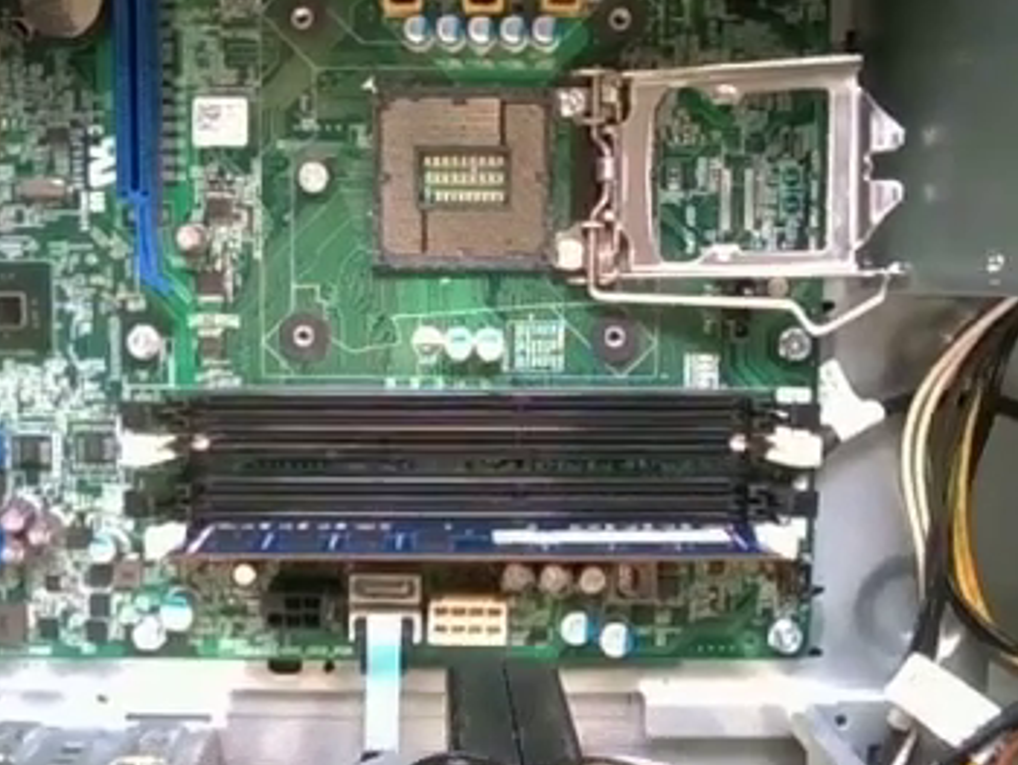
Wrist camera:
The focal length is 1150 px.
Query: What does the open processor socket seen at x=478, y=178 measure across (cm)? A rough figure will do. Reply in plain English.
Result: The open processor socket seen at x=478, y=178 measures 4 centimeters across.
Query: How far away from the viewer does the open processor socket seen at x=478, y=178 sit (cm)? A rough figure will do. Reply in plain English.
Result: In this image, the depth of the open processor socket seen at x=478, y=178 is roughly 27 centimeters.
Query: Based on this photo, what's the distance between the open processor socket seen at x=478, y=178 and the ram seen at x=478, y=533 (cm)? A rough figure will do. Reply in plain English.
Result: Taking depth into account, the open processor socket seen at x=478, y=178 and the ram seen at x=478, y=533 are 8 centimeters apart.
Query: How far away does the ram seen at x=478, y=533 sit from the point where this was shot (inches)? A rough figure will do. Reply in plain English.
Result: From the lens, the ram seen at x=478, y=533 is about 10 inches away.
